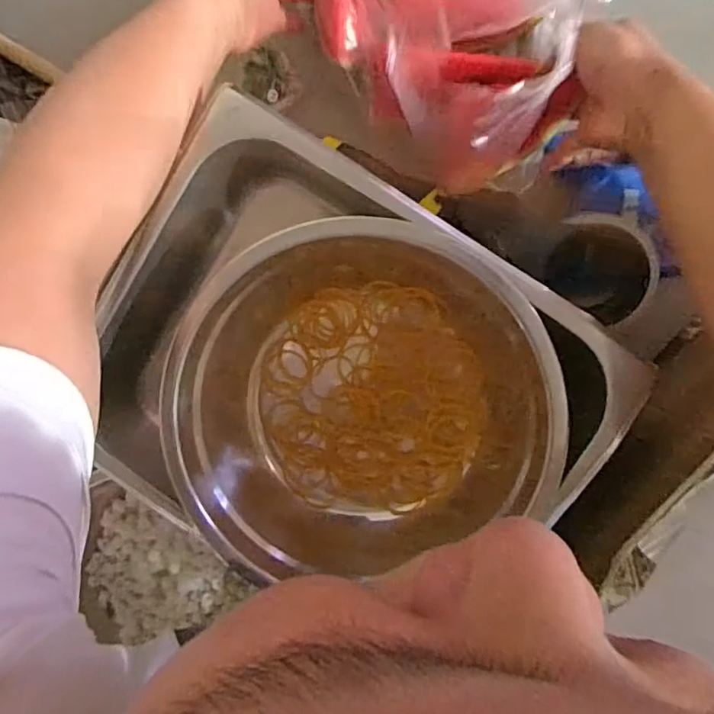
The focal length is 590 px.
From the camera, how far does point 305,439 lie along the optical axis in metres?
0.446

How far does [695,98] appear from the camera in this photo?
0.333 m

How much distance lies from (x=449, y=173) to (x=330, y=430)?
9.14 inches

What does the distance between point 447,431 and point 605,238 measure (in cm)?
19.0

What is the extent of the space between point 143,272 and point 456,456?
0.833 ft

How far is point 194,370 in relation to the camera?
1.283 ft

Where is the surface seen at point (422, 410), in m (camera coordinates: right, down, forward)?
(0.048, 0.039, 0.429)

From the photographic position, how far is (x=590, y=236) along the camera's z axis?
45.1 cm

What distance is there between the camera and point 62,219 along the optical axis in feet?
0.911

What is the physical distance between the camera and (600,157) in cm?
49.1

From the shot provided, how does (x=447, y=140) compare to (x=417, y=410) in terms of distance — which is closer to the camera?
(x=417, y=410)

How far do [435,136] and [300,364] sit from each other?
0.716ft

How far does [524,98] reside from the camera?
1.214 ft

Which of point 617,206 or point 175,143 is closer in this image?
point 175,143

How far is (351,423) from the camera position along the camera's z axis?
17.25 inches

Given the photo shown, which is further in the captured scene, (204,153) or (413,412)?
(413,412)

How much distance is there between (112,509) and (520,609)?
1.732ft

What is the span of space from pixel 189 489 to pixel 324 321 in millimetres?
150

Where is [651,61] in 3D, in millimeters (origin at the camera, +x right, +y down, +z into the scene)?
(178, -178, 354)

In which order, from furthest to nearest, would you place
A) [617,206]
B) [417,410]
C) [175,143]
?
[617,206]
[417,410]
[175,143]

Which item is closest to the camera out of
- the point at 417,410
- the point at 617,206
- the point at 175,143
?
the point at 175,143

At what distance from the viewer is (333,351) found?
435 mm

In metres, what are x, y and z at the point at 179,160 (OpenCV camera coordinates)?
(-0.113, -0.125, 0.372)
